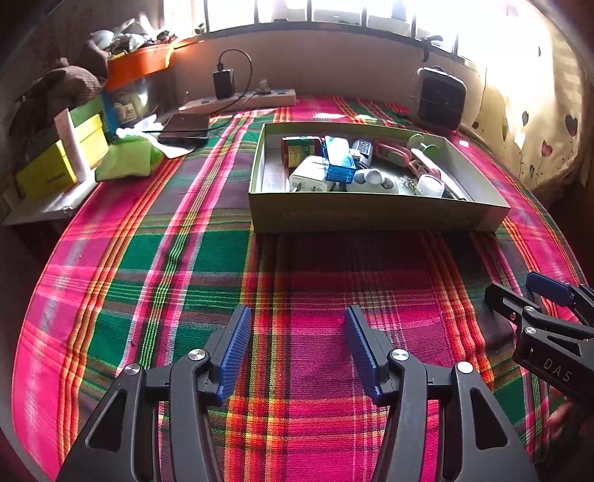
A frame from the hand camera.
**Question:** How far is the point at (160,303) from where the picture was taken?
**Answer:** 12.9 centimeters, roughly.

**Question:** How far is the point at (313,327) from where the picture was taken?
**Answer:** 12.2 centimeters, roughly.

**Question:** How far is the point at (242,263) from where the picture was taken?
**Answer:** 15.0 centimeters, roughly.

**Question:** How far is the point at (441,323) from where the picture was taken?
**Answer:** 11.9 centimeters, roughly.

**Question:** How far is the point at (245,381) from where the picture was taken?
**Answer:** 10.2 centimeters, roughly.

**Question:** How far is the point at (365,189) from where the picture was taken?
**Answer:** 17.5 centimeters, roughly.

